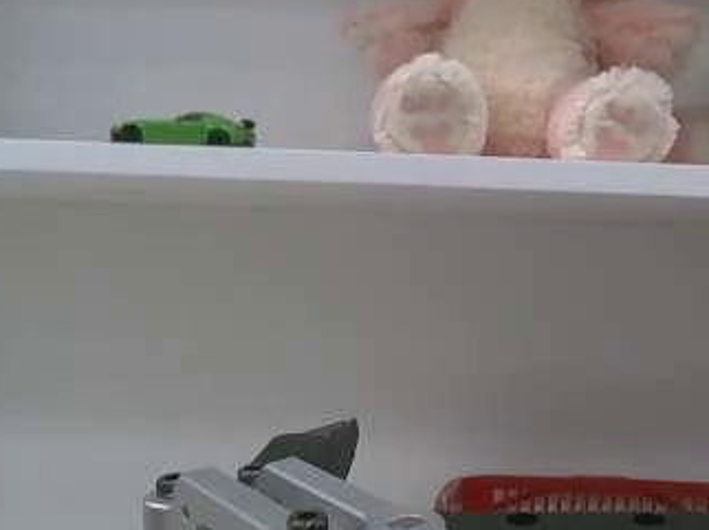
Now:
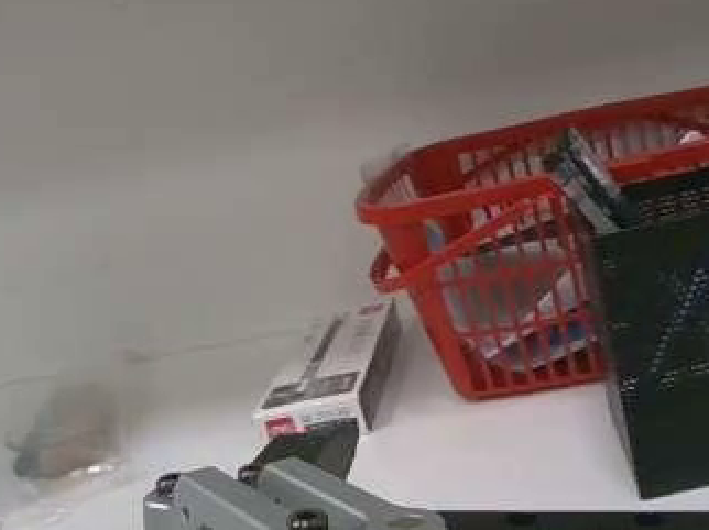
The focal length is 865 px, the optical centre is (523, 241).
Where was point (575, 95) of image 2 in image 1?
[595, 463]
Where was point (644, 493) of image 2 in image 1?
out of view
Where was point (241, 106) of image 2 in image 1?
[329, 404]
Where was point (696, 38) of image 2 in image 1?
[696, 442]
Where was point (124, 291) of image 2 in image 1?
out of view
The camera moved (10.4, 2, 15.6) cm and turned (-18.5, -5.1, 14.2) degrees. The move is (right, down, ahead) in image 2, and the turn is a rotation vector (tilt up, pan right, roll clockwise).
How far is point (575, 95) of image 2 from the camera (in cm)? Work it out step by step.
Same point in image 1: (595, 463)
Lens distortion: small
Without the rotation = (595, 463) rotated by (18.5, 5.1, -14.2) degrees = (688, 149)
Parallax in x = 688 − 575 = 113 px
Pixels from centre = 688 − 523 = 165 px
Depth = (focal length × move right − pixels from centre × move ahead) ÷ parallax = (865 × 10.4 − 165 × 15.6) ÷ 113 = (8996 − 2574) ÷ 113 = 6422 ÷ 113 = 56.8 cm
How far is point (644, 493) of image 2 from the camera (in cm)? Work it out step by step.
Same point in image 1: out of view, so can't triangulate
Estimated depth ≈ 33.6 cm
